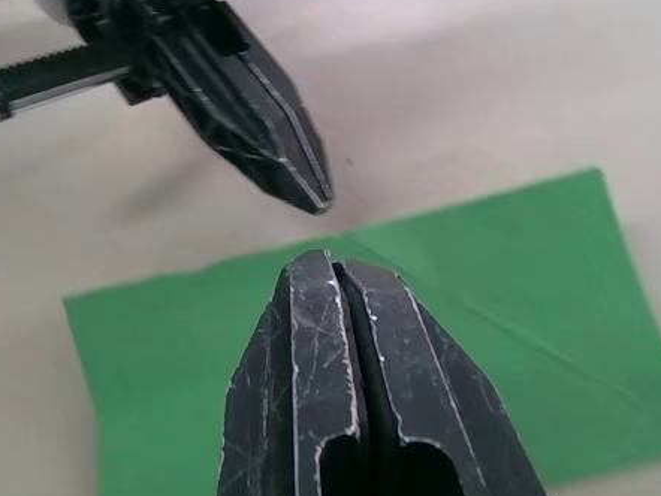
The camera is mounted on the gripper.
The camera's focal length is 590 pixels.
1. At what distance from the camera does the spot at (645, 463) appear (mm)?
Roughly 156 mm.
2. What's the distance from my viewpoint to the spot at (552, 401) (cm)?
Roughly 16.0 cm.
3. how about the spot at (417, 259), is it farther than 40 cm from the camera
Nope.
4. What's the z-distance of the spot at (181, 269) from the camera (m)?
Roughly 0.195 m.
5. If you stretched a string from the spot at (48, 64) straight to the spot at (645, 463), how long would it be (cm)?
Roughly 19.4 cm.
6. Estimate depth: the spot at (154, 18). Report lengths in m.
Roughly 0.158 m.
